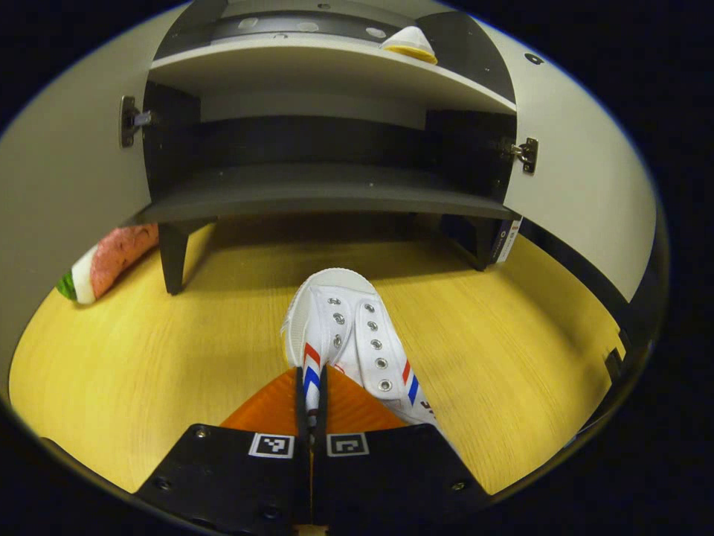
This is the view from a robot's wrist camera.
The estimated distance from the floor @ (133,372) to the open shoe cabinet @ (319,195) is 11.2 inches.
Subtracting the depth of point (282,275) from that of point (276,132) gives 1.9 inches.
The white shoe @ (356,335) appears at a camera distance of 6.3 inches.
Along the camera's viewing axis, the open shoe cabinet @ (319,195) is 8.5 inches out.
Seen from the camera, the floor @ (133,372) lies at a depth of 5.4 inches.
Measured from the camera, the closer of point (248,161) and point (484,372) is point (484,372).
